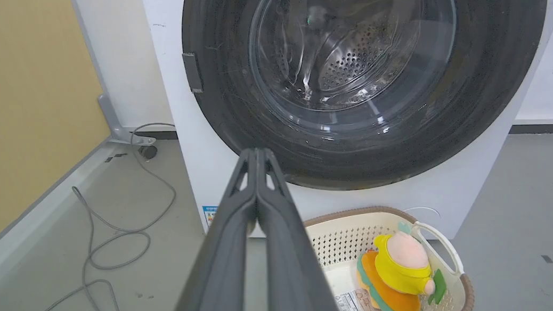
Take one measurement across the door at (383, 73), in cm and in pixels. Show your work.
Real size: about 49.5 cm
Opposite edges: (186, 73), (529, 73)
Size in pixels = 529 - 186 = 343 px
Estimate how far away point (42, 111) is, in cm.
78.7
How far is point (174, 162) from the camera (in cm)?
103.2
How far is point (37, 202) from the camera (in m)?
0.79
